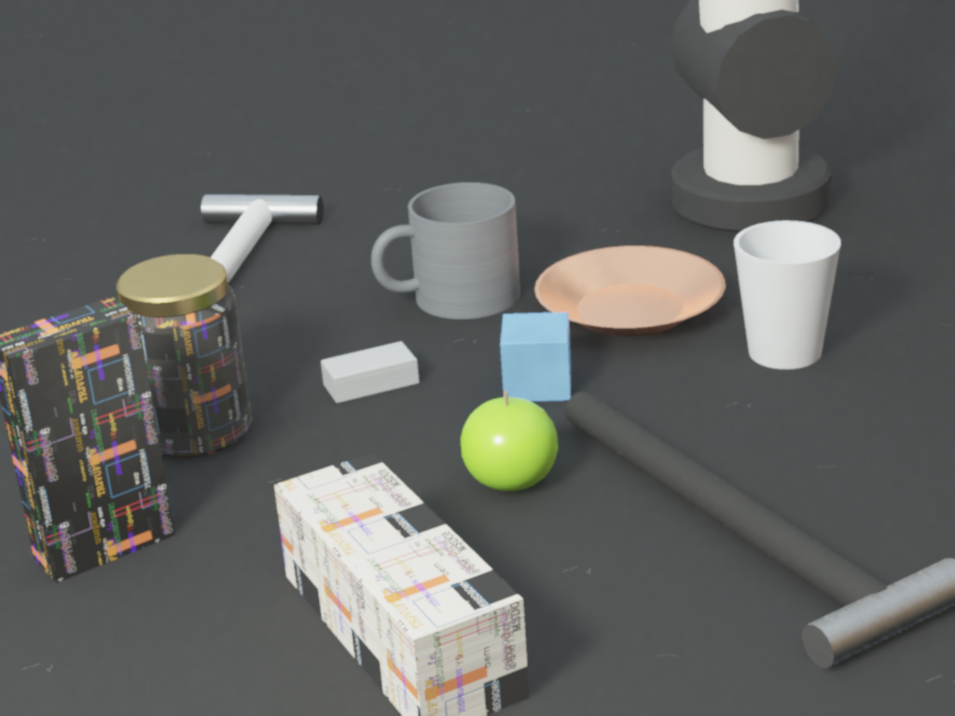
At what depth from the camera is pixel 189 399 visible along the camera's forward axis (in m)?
1.267

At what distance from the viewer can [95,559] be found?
3.848 ft

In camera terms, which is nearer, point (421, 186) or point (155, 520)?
point (155, 520)

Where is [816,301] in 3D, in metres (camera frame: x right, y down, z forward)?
(0.251, -0.042, 1.328)

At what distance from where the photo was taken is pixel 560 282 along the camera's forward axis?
148.0cm

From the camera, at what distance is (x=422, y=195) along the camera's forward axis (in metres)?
1.489

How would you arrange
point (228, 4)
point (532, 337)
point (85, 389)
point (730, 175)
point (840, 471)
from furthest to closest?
point (228, 4), point (730, 175), point (532, 337), point (840, 471), point (85, 389)

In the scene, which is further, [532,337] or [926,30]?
[926,30]

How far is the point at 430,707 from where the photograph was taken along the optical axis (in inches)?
39.04

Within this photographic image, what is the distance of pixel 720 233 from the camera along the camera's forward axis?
158.6 centimetres

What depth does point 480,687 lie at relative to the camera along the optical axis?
39.55 inches

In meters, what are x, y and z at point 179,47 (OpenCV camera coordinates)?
(-0.362, -0.378, 2.176)

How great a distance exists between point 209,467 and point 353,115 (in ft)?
2.381

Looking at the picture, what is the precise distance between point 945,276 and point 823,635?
1.783 ft

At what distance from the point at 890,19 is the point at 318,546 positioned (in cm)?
128.1

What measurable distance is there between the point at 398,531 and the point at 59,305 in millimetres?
591

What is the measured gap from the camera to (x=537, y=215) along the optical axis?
5.402 feet

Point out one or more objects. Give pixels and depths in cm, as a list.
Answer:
- mug [458, 253]: 144.0 cm
- jar [190, 351]: 125.1 cm
